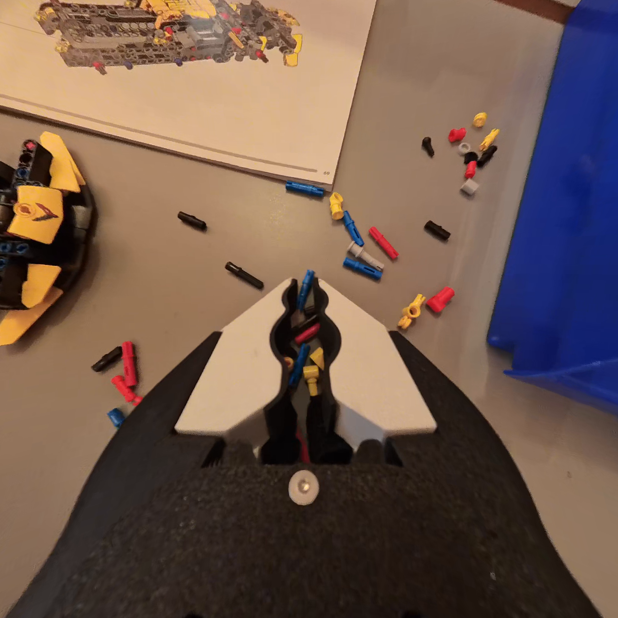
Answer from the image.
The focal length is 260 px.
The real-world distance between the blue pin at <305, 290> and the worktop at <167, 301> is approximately 0.079 m.
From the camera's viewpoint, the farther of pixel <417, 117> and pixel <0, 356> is pixel <417, 117>.
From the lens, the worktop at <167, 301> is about 0.148 m away.
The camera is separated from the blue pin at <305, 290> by 0.150 m.
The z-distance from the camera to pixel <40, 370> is 0.137 m.
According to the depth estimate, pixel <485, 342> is 0.155 m from the camera.
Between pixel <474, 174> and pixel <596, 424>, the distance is 0.168 m.
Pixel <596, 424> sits 0.151 m from the camera.
